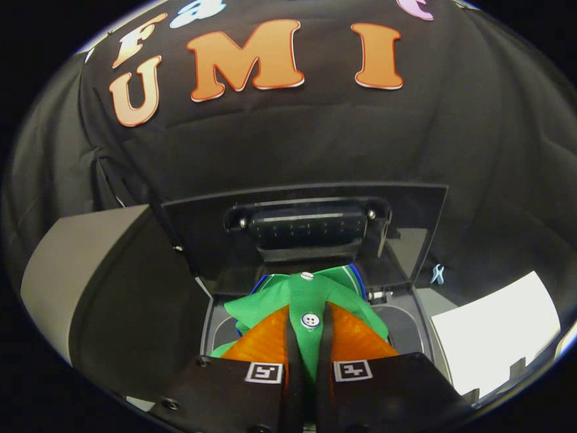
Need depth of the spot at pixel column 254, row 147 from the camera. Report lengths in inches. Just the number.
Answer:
27.6
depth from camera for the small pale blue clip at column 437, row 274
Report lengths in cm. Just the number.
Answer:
101.6
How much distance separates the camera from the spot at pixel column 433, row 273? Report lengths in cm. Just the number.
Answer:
105.6
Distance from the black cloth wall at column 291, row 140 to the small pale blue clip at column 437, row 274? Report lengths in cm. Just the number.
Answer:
117.5
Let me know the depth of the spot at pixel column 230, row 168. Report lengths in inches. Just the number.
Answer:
30.1
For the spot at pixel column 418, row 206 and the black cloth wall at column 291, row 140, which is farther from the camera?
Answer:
black cloth wall at column 291, row 140
